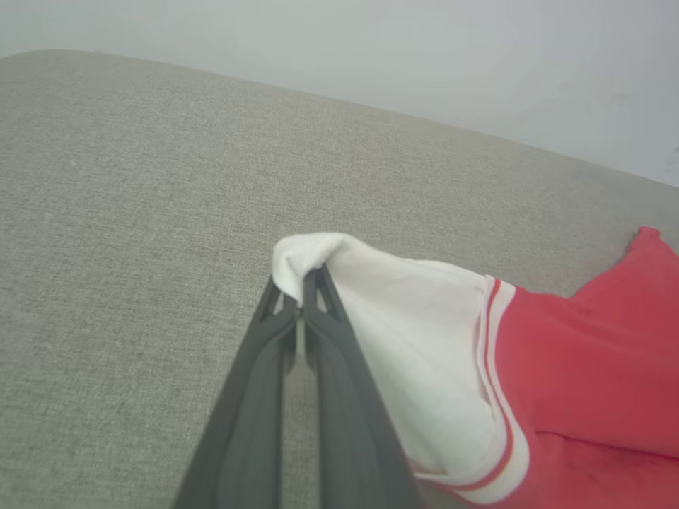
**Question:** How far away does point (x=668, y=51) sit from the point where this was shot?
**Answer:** 568 millimetres

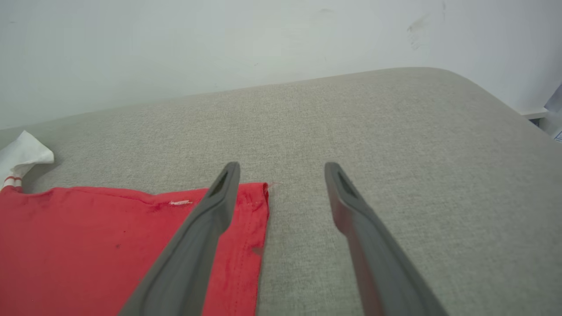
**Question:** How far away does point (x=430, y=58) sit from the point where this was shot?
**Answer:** 496 millimetres

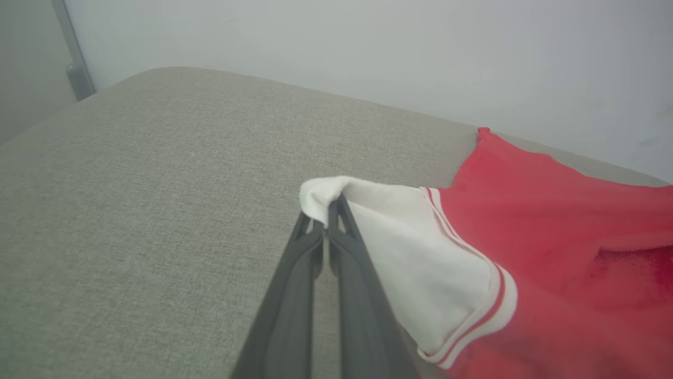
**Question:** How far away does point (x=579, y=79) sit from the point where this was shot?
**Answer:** 543 millimetres

